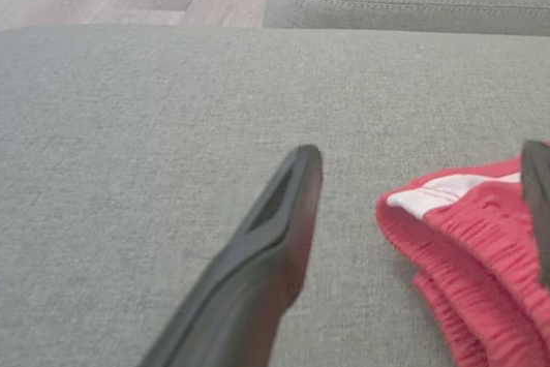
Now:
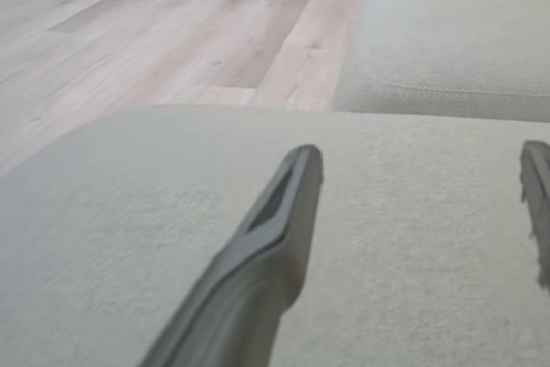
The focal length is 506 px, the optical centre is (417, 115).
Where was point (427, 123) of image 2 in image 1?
[364, 38]
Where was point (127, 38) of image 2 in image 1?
out of view
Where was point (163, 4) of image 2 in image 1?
out of view
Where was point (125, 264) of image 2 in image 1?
out of view
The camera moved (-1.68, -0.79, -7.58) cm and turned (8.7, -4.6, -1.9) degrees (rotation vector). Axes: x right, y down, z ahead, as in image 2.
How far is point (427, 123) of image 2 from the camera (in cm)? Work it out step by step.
Match in image 1: (364, 38)
Lens distortion: small
With the camera's turn undone = (364, 38) rotated by (-8.7, 4.6, 1.9) degrees = (407, 115)
Disparity in x = 407 − 427 = -20 px
Pixels from centre = 407 − 417 = -10 px
Depth = (focal length × move right − pixels from centre × move ahead) / disparity = (506 × (-1.68) − (-10) × (-7.58)) / (-20) = (-850.08 − 75.8) / (-20) = -925.88 / (-20) = 46.3 cm
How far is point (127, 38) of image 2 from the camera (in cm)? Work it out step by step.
Match in image 1: out of view, so can't triangulate
Estimated depth ≈ 154.5 cm
